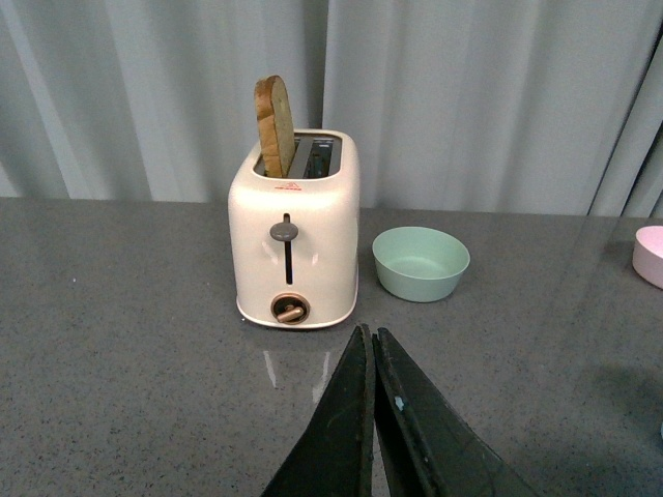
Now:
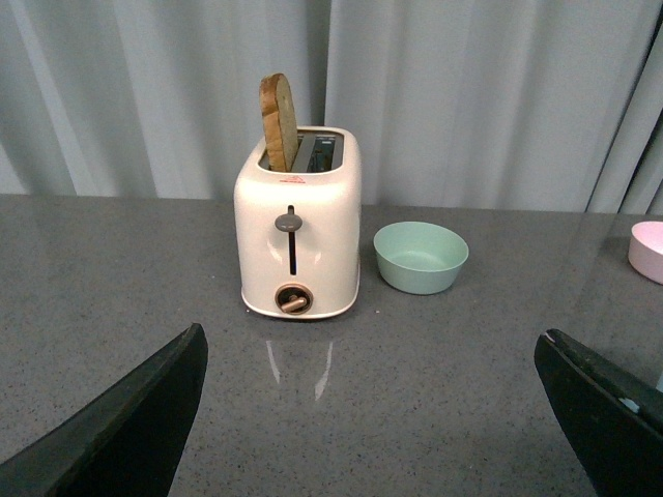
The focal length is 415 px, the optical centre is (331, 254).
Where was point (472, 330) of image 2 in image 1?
[474, 340]
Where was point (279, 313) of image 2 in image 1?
[275, 322]
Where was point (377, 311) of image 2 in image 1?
[376, 319]
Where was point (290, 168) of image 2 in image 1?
[286, 173]
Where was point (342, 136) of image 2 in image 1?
[340, 139]
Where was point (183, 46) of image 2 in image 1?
[178, 46]
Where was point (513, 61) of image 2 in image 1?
[515, 62]
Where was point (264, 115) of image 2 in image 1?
[259, 119]
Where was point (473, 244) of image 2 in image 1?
[474, 250]
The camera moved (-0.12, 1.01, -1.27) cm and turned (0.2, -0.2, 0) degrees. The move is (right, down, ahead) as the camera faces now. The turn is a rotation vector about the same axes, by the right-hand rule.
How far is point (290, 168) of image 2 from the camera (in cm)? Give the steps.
Match in image 1: (286, 173)
Lens distortion: small
Corrected for the turn = (286, 173) rotated by (-0.2, 0.2, 0) degrees = (287, 175)
Parallax in y = 175 − 168 = 7 px, too small to triangulate
Depth ≈ 45.5 cm
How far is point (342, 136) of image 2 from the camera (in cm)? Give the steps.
Match in image 1: (340, 139)
Lens distortion: small
Corrected for the turn = (340, 139) rotated by (-0.2, 0.2, 0) degrees = (341, 141)
Parallax in y = 141 − 136 = 5 px, too small to triangulate
Depth ≈ 52.9 cm
